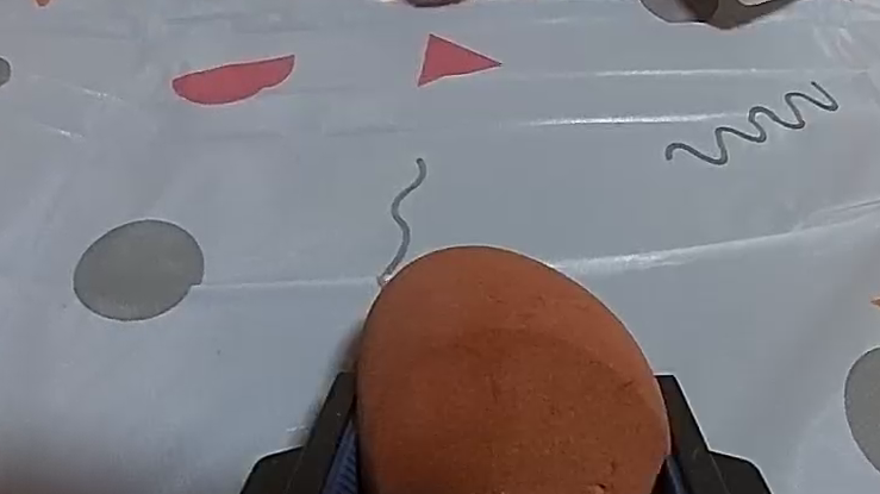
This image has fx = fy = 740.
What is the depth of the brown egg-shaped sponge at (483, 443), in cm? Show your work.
Physical span: about 4.2 cm
Edges: (361, 443), (668, 443)
Apparent span = 668 - 361 = 307 px
Distance = focal length * physical span / apparent span = 740 * 4.2 / 307 = 10.1 cm
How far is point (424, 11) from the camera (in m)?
0.237
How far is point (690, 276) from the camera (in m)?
0.161
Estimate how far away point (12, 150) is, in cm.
17.6
